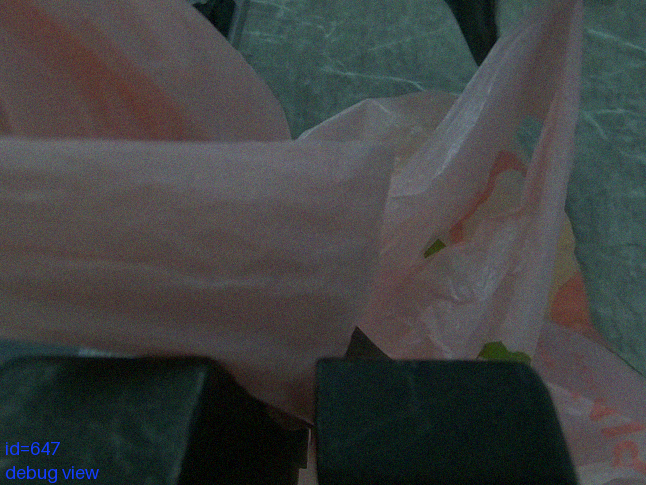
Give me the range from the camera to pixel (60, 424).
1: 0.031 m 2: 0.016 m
1
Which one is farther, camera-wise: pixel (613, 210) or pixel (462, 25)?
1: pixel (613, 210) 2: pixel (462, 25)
1
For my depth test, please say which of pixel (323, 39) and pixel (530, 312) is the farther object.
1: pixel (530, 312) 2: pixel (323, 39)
2
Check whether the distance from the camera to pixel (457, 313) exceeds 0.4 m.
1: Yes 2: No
2
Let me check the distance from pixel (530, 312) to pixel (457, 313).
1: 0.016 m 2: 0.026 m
2
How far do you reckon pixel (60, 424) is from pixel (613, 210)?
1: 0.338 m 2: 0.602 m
1
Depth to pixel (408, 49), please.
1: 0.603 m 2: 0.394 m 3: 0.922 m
2
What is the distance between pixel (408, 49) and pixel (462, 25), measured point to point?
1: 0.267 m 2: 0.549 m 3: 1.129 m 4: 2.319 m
1
